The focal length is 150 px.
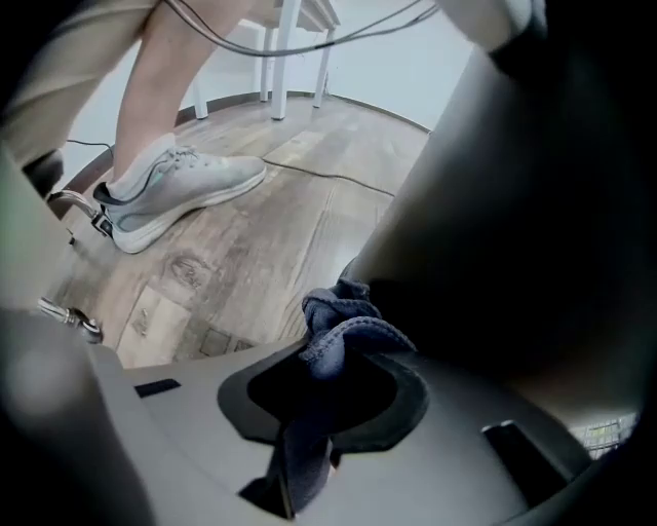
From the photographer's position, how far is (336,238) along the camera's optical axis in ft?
0.798

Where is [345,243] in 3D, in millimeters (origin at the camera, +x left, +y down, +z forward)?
(-29, -27, 242)

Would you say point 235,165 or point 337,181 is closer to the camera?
point 235,165

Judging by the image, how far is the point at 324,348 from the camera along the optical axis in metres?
0.073

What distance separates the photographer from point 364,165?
419 millimetres

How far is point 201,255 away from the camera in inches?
7.21

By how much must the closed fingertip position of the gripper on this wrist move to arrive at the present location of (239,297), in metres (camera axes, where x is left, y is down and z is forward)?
(0.097, -0.010, 0.061)

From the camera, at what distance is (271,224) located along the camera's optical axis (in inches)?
9.21

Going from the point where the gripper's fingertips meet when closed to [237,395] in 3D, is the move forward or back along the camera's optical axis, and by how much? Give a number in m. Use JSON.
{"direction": "back", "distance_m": 0.068}

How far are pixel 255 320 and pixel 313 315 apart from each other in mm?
88

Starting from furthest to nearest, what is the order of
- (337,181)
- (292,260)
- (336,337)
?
(337,181)
(292,260)
(336,337)

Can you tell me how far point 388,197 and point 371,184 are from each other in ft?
0.190

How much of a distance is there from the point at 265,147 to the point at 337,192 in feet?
0.958

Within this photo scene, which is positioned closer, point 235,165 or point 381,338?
point 381,338

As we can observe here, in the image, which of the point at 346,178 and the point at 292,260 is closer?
the point at 292,260

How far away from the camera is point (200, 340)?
13.2 centimetres

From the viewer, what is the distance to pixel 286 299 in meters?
0.179

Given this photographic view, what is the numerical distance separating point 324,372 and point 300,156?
1.539ft

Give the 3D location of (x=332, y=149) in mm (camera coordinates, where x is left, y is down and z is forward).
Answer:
(-16, -366, 446)

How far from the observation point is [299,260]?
21.0 centimetres

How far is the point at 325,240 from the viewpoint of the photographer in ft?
0.779

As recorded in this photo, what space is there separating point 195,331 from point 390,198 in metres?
0.432

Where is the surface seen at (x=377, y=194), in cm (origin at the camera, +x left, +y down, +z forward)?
(-11.8, -15.6, 34.1)

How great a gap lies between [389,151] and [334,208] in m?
0.542

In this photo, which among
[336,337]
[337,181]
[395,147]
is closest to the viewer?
[336,337]

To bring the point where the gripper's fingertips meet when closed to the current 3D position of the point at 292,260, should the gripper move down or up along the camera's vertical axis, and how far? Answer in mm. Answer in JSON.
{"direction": "up", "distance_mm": 54}

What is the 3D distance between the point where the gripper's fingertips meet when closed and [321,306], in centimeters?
2.0
